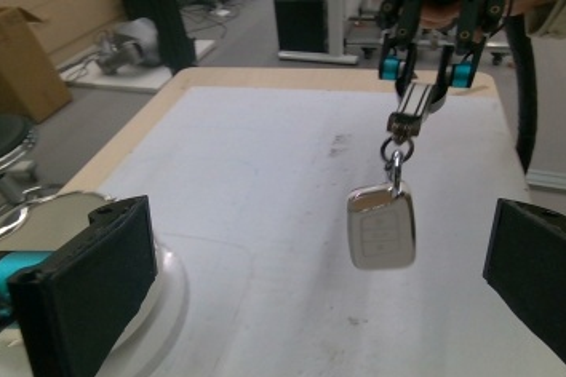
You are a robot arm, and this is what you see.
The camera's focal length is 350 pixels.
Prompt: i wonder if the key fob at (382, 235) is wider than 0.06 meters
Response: Nope.

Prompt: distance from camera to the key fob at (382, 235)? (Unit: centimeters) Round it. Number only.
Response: 21

